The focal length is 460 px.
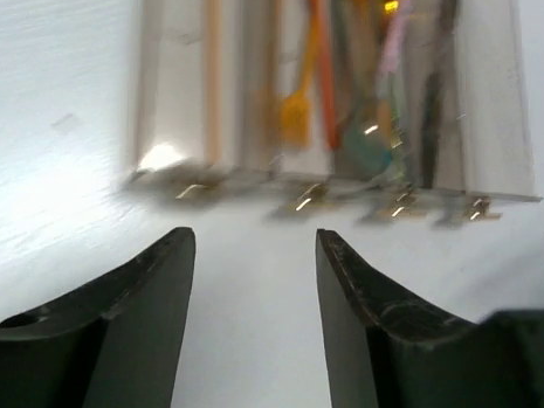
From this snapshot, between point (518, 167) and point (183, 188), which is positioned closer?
point (183, 188)

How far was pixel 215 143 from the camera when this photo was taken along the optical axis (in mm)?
325

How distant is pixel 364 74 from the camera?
38.2 cm

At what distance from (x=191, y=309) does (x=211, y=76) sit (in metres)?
0.164

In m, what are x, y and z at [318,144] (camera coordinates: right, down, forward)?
(0.037, -0.047, 0.361)

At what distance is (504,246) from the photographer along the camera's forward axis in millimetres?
442

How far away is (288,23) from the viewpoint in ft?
1.186

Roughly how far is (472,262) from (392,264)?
0.302 feet

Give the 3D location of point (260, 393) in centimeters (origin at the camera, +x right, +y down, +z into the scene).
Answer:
(-0.8, 13.2, 32.3)

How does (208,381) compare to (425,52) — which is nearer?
(208,381)

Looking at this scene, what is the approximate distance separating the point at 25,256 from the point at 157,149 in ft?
0.341

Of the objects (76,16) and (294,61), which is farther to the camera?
(294,61)

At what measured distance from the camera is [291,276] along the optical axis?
343mm

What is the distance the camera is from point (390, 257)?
383 millimetres

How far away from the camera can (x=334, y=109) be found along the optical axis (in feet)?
1.202

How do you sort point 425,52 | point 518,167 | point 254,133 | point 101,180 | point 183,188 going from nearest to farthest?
point 101,180 < point 183,188 < point 254,133 < point 425,52 < point 518,167

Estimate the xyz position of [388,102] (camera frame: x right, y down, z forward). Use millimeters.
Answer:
(100, -87, 391)

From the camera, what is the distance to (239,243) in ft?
1.075

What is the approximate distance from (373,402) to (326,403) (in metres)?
0.301

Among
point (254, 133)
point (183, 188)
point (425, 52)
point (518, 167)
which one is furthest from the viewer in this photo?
point (518, 167)

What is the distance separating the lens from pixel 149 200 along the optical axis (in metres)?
0.303

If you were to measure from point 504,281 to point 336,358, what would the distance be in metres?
0.391

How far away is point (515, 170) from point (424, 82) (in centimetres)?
14.3
